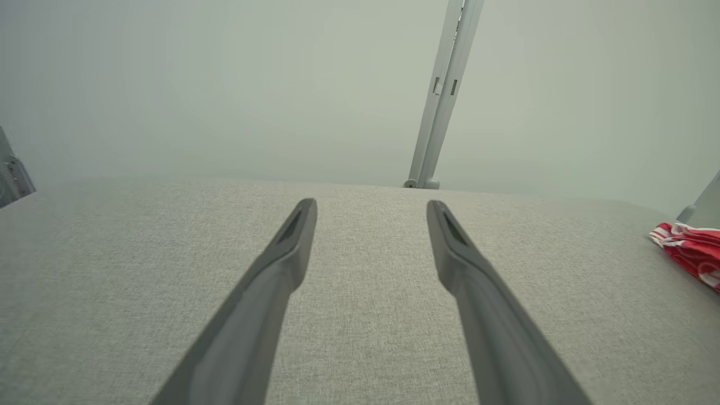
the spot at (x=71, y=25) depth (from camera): 496 millimeters.
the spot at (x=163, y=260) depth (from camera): 242 millimeters.
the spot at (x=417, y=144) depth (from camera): 701 millimeters.
